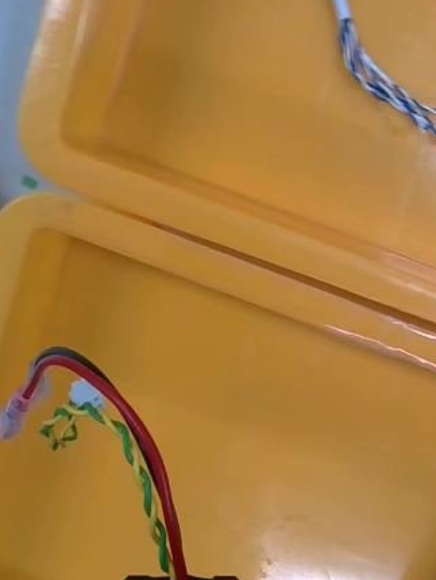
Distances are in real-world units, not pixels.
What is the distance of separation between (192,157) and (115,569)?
256 mm

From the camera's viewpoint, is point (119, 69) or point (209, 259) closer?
point (209, 259)

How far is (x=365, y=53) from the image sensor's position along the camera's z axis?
261mm

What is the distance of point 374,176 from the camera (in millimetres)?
275

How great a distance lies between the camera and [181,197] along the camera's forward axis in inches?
8.37

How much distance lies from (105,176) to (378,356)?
177 millimetres

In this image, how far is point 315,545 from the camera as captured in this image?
321 mm

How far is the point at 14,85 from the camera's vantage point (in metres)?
0.265

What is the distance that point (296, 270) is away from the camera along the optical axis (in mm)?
219

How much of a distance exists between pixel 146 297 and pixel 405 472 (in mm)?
183

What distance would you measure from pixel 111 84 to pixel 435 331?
0.609ft

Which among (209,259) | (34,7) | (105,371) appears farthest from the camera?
(105,371)

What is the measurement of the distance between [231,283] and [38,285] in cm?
9.9

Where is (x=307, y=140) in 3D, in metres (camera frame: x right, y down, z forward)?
(0.043, -0.072, 0.271)

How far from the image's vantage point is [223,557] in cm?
32.1

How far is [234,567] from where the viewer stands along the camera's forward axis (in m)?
0.323

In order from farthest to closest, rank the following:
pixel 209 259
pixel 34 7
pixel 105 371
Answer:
pixel 105 371, pixel 34 7, pixel 209 259

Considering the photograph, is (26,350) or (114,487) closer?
(26,350)

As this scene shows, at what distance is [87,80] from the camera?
0.732ft

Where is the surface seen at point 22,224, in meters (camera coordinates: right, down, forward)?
(-0.078, -0.026, 0.211)

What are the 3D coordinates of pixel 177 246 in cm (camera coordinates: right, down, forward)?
(-1.6, -1.7, 21.5)

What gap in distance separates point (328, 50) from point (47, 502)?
0.960ft
